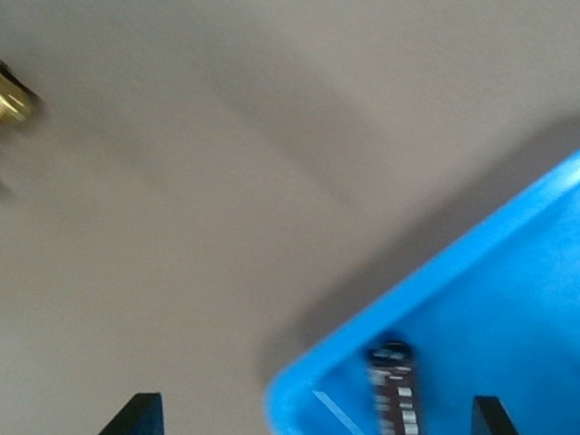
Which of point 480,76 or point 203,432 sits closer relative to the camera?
point 480,76

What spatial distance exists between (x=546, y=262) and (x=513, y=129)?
7.6 cm

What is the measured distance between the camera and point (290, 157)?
0.959 ft

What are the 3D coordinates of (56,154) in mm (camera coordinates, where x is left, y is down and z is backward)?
(137, -37, -327)

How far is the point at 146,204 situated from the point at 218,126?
0.067 meters

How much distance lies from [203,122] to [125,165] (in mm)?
57

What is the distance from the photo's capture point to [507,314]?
0.284m

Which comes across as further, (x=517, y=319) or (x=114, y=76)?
(x=114, y=76)

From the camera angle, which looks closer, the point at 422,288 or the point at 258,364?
the point at 422,288

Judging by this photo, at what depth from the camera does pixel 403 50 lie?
26.1 cm

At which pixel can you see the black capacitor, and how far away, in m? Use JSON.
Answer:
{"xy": [396, 399], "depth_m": 0.286}

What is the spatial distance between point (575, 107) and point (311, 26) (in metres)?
0.139

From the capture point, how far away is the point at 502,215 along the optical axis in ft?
0.787

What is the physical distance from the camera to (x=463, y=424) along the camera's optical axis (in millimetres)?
311

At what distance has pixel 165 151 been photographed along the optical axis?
0.309 m

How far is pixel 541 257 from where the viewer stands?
0.270 metres

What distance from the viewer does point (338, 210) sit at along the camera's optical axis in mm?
294

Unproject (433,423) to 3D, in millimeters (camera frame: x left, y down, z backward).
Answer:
(-89, 129, -316)
